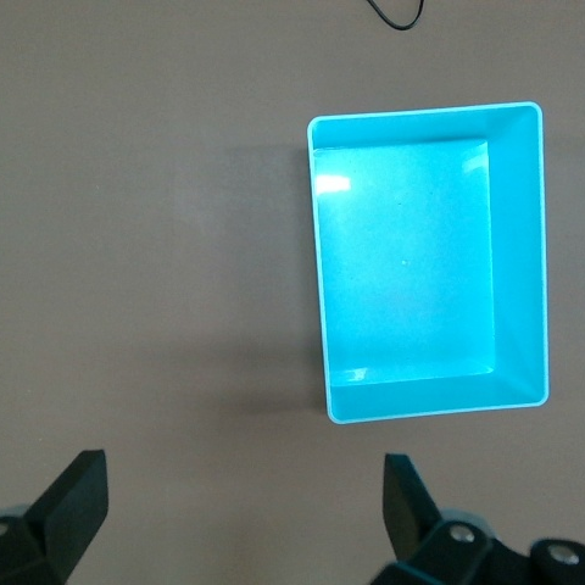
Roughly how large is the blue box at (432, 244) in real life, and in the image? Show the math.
True span ≈ 32.5 cm
Edge pixels: (423, 112), (444, 412)
Apparent span = sqrt((444 - 423)^2 + (412 - 112)^2) = 301 px
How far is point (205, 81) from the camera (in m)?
0.564
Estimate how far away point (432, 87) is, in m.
0.571
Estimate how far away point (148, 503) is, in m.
0.610
